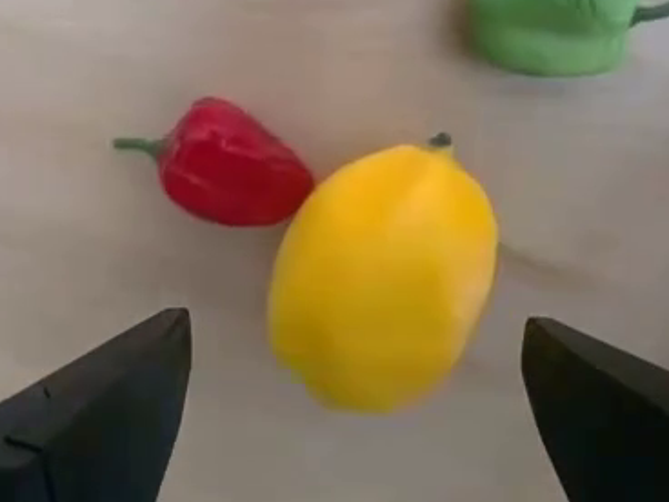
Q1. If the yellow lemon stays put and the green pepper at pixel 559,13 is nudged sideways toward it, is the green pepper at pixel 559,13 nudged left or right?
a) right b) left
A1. b)

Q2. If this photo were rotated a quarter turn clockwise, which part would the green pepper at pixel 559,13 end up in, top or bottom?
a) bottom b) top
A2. a)

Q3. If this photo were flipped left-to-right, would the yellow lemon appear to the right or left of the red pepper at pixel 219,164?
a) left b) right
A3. a)

